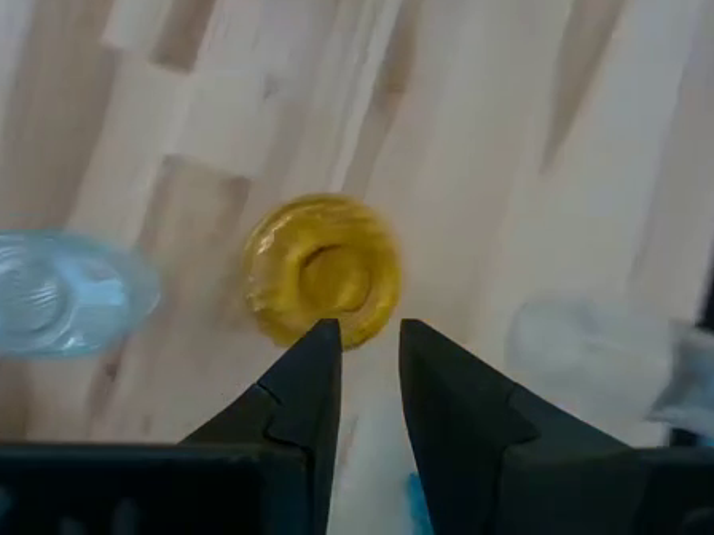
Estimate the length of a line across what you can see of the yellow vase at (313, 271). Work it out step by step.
Actual size ≈ 5.4 cm
Endpoints: (244, 271), (399, 271)
Size in the image = 399 - 244 = 155 px
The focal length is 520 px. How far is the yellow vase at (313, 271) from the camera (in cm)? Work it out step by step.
Depth = focal length * actual size / size in the image = 520 * 5.4 / 155 = 18.1 cm
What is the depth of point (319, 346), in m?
0.089
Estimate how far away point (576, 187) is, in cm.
28.9
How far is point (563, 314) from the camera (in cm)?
28.6
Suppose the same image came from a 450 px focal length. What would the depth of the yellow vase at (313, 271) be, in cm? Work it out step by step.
Depth = focal length * actual size / size in the image = 450 * 5.4 / 155 = 15.7 cm
